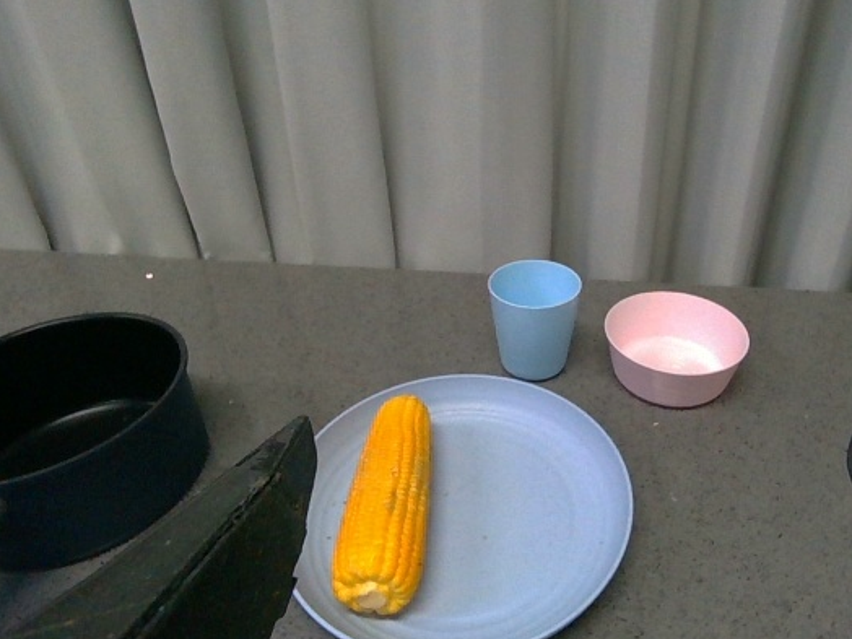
[INFO] the corn at pixel (379, 547) offset above or below gripper aim (wrist camera): down 23.2 centimeters
[INFO] the pot at pixel (90, 495) target offset from fingertips: left 26.4 centimeters, down 23.1 centimeters and forward 19.4 centimeters
[INFO] EE-frame vertical error the plate at pixel (532, 483): down 27.6 centimeters
[INFO] the corn at pixel (379, 547) left-right relation to gripper: left
